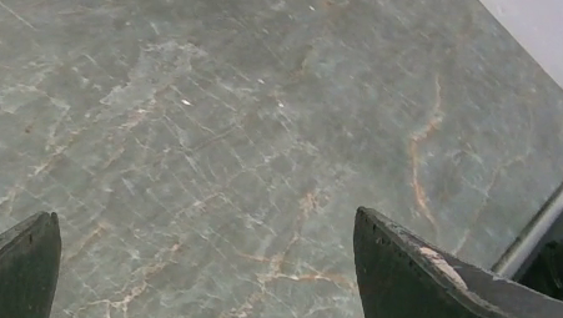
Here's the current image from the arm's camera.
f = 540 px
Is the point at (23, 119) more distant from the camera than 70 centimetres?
no
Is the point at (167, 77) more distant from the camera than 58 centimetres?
no
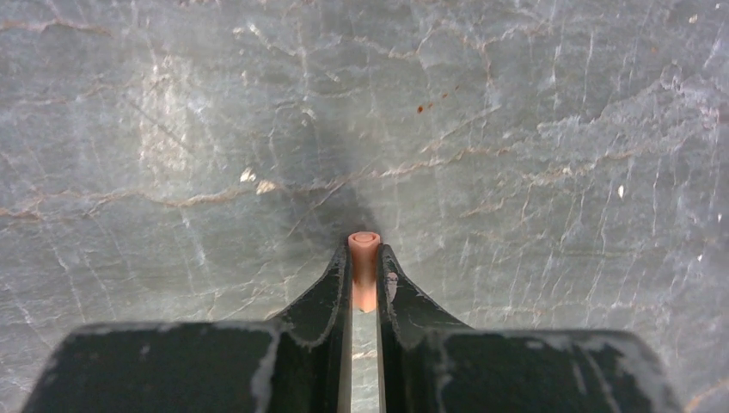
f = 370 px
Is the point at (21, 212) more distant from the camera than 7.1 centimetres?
yes
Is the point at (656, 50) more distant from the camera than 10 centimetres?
yes
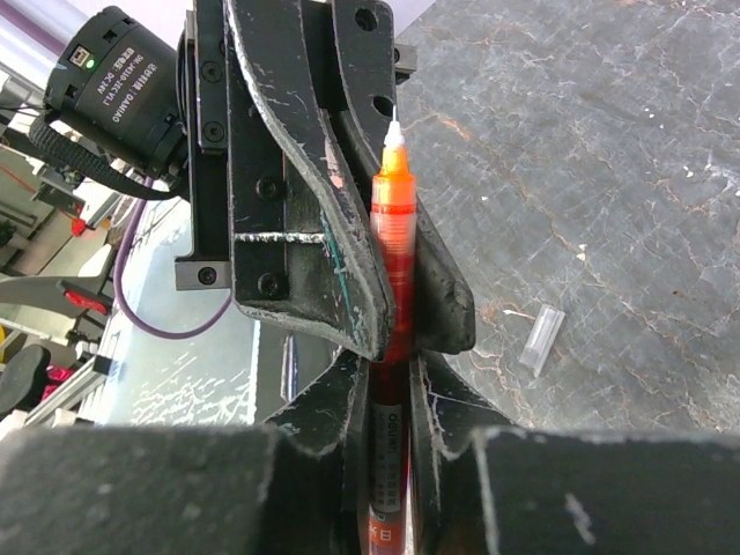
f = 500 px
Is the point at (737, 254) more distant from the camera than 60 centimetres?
no
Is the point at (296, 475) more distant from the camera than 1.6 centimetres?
yes
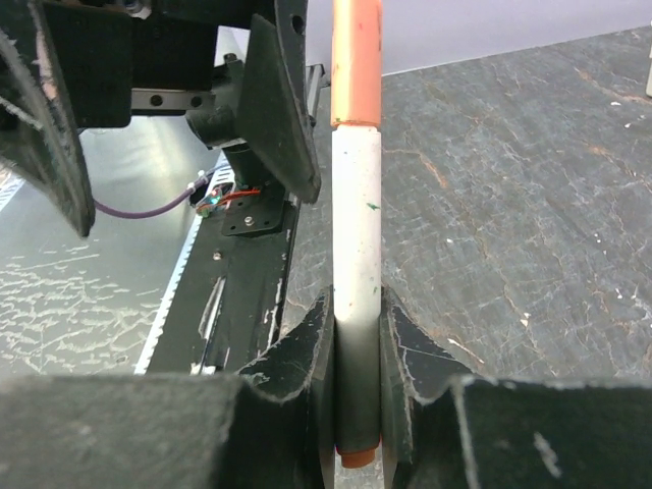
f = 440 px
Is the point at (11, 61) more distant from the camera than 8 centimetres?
yes
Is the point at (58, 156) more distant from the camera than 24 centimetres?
no
